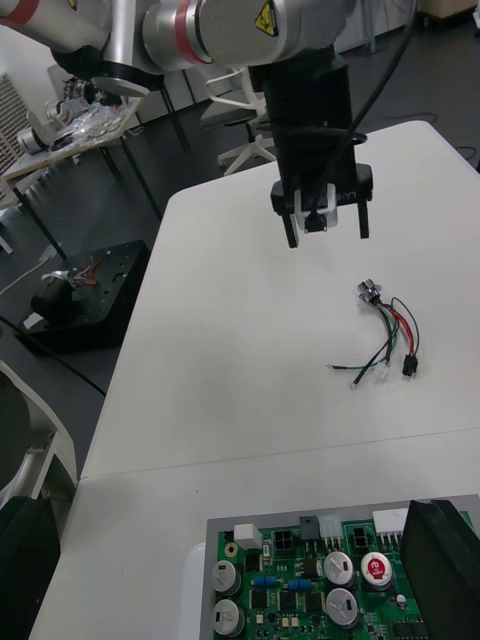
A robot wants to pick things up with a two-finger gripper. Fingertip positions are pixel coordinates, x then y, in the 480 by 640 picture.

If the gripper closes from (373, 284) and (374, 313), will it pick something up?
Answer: Yes

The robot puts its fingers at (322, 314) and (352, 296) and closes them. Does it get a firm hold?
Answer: No

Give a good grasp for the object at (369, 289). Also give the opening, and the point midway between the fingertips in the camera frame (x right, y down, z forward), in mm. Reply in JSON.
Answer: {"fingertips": [[360, 307], [385, 295]], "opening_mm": 43, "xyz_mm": [213, -31, 601]}

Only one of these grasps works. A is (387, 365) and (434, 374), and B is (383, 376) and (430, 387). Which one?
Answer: A

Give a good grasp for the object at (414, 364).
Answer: [[395, 366], [426, 371]]

